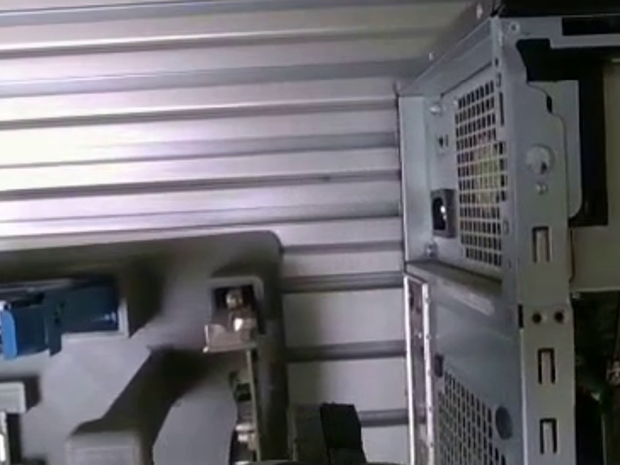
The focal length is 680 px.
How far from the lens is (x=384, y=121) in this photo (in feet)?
1.25

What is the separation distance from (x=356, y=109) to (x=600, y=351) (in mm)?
188

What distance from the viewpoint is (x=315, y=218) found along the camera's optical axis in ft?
1.25

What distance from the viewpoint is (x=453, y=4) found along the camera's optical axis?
14.93 inches

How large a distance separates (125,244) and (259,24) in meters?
0.14

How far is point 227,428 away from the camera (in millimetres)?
374

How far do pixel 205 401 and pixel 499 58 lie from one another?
247mm

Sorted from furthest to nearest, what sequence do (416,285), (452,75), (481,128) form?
(416,285) > (452,75) > (481,128)

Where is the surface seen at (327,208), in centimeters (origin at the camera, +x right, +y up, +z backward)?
(1.0, 1.3, -38.1)

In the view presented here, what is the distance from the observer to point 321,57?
37.7 centimetres

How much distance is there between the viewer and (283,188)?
14.93 inches

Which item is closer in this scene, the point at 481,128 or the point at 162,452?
the point at 481,128

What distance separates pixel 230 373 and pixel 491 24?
234mm

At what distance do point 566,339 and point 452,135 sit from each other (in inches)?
5.28

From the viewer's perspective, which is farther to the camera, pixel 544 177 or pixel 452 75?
pixel 452 75

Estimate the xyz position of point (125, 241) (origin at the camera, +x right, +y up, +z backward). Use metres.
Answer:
(-0.104, -0.005, -0.374)

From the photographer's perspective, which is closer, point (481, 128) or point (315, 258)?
point (481, 128)

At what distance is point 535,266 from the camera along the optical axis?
0.700ft

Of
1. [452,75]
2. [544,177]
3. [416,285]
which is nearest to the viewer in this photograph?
[544,177]

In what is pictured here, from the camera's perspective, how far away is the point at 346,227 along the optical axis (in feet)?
1.25

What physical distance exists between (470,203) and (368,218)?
0.09 metres

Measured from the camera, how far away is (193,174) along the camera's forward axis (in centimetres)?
37.6

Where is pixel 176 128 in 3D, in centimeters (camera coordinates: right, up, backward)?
(-7.5, 5.8, -37.4)
